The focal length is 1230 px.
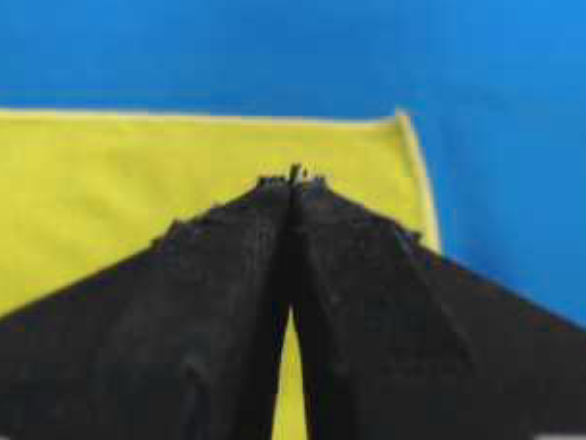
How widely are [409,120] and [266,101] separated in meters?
0.070

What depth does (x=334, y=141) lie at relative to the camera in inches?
22.21

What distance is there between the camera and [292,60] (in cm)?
61.2

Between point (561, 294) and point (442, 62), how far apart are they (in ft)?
0.501

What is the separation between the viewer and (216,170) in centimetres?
54.9

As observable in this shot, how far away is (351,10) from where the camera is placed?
0.636 metres

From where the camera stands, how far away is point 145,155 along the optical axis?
555 millimetres

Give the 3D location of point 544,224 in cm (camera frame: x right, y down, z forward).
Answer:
(10.8, 0.2, 52.6)

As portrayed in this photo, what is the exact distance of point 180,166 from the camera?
0.551 meters

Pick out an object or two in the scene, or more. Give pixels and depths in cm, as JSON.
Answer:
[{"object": "yellow towel", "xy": [16, 238], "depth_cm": 52.1}]

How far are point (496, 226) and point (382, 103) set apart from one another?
0.312ft

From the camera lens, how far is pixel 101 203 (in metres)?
0.533

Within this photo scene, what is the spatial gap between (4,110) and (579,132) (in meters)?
0.270

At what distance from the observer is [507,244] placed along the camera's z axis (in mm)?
520

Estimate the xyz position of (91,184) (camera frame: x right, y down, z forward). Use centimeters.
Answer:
(-8.9, -1.6, 54.1)
